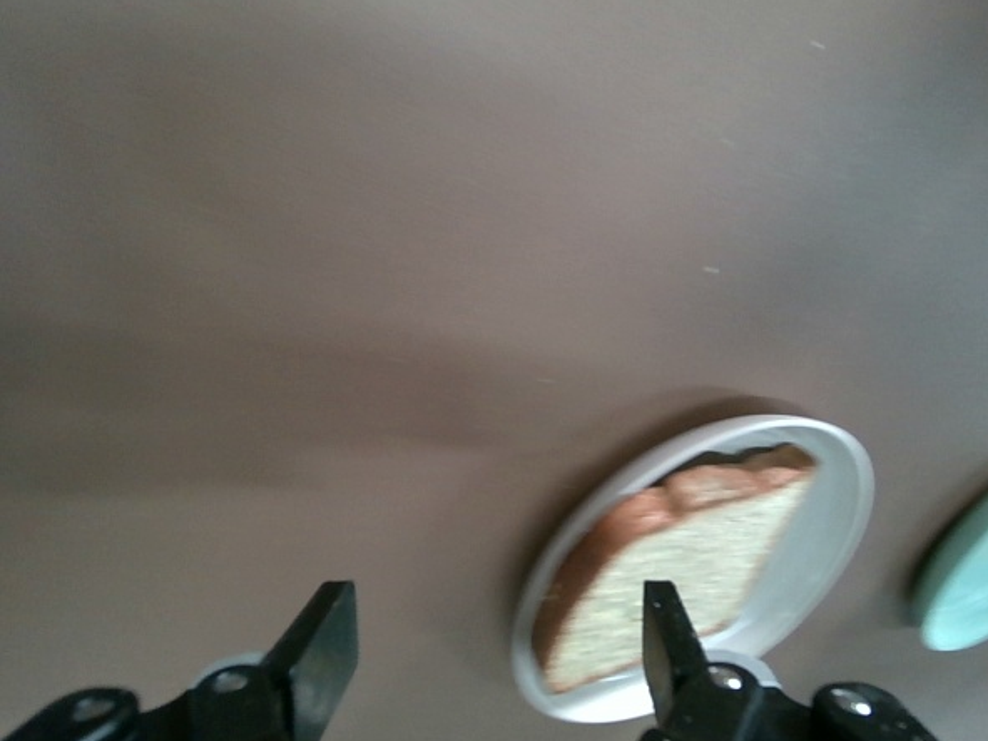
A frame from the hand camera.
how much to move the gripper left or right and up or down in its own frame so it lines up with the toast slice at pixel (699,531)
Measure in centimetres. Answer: 8.0 cm to the right, 2.3 cm down
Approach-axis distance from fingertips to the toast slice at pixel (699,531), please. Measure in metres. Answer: 0.120 m
